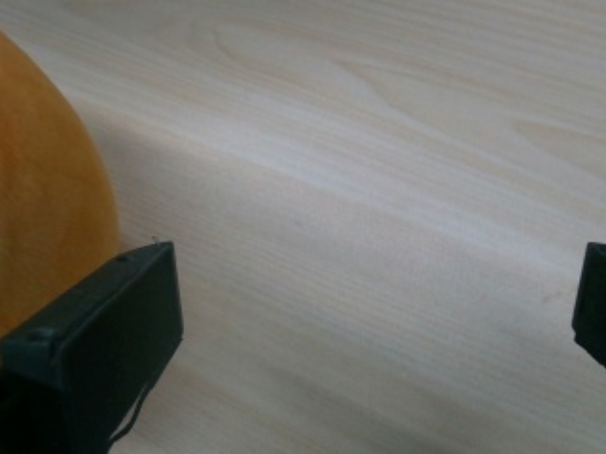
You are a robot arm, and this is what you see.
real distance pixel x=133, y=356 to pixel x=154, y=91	16 centimeters
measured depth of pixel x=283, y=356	14 centimeters
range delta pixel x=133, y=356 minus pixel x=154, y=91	-13 centimeters
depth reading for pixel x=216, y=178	17 centimeters
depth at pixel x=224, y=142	18 centimeters
